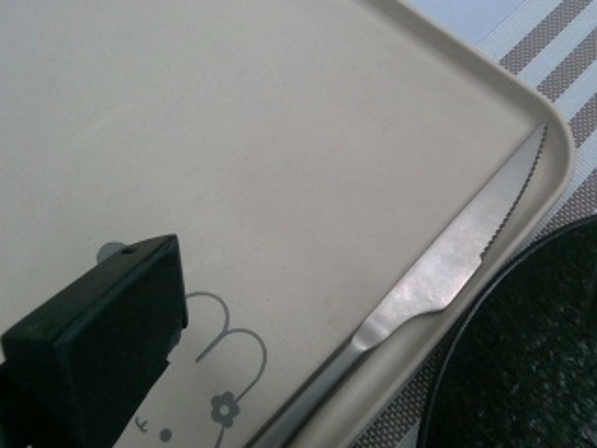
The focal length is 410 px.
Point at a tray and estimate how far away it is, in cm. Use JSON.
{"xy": [288, 131], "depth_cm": 19.3}
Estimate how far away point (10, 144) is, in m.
0.194
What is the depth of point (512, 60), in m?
0.203
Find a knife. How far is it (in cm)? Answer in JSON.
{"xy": [441, 271], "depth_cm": 16.6}
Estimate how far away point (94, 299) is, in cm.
6.4
